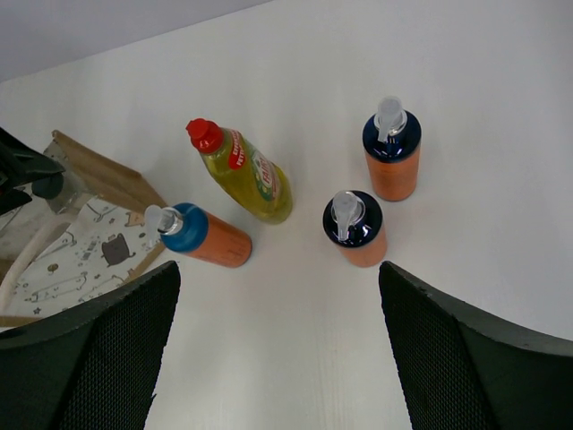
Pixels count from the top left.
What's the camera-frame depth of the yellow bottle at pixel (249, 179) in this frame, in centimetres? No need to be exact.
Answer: That's 38 cm.
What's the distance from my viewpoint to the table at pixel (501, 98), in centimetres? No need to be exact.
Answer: 44 cm.
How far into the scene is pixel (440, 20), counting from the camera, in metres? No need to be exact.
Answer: Looks like 0.50 m.
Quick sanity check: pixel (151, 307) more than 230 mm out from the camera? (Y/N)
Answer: N
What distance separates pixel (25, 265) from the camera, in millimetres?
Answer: It's roughly 387 mm from the lens.
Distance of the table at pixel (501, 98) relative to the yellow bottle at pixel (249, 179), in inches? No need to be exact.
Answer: Best guess: 13 in.
